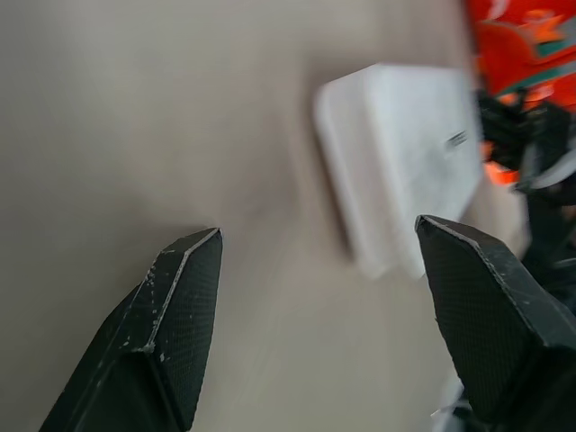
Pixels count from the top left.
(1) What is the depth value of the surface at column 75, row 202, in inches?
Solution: Estimated at 2.9 inches.
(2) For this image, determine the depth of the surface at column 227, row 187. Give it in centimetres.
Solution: Maybe 10.6 centimetres.
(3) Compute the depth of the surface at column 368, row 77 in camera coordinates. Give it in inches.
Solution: The surface at column 368, row 77 sits about 5.3 inches away.
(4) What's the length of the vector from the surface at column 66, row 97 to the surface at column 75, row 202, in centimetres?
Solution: Close to 2.3 centimetres.
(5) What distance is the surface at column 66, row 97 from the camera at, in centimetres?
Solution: I'd say 7.6 centimetres.
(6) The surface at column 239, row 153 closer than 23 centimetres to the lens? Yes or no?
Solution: Yes.
